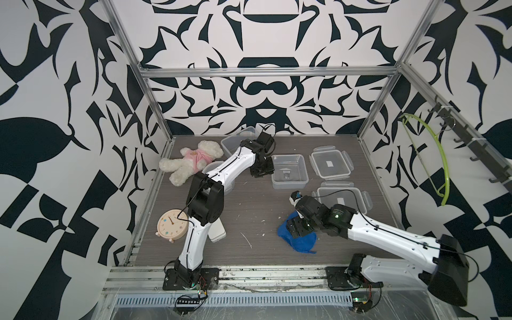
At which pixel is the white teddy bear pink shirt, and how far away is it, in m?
(192, 161), 0.994 m
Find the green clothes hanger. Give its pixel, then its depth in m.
(439, 192), 0.710 m
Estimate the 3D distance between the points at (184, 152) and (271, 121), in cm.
50.9
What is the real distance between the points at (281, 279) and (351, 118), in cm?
93.3
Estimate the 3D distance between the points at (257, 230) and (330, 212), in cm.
39.1
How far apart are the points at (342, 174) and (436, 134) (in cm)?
42.2
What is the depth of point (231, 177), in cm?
59.7
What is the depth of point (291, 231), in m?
0.71
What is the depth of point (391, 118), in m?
1.00
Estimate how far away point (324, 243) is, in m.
0.83
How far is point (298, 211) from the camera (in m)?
0.62
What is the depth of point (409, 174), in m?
0.89
